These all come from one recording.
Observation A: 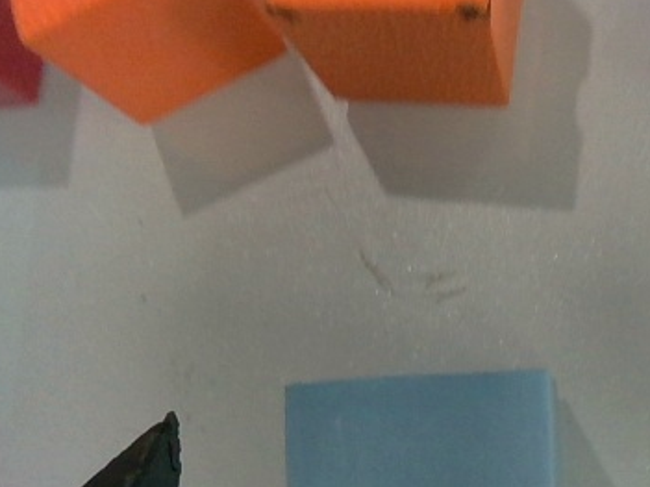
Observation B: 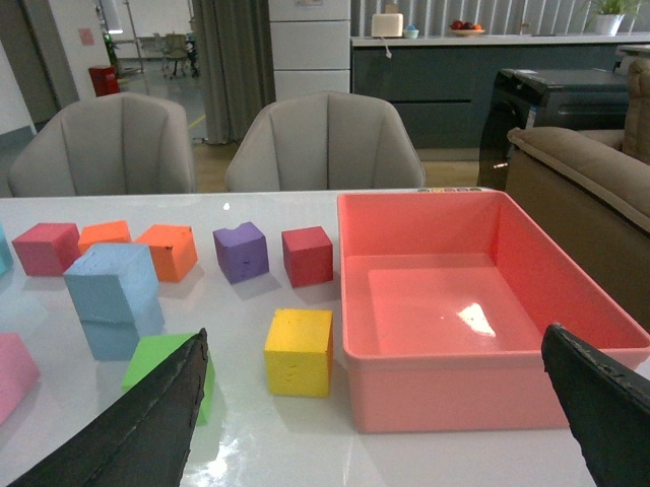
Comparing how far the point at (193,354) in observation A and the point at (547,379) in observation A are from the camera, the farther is the point at (193,354) in observation A.
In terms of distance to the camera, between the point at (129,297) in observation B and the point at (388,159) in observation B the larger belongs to the point at (388,159) in observation B.
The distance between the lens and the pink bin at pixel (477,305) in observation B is 52.2 cm.
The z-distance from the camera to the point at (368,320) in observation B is 50.6 cm.
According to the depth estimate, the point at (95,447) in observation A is 25.9 cm from the camera.
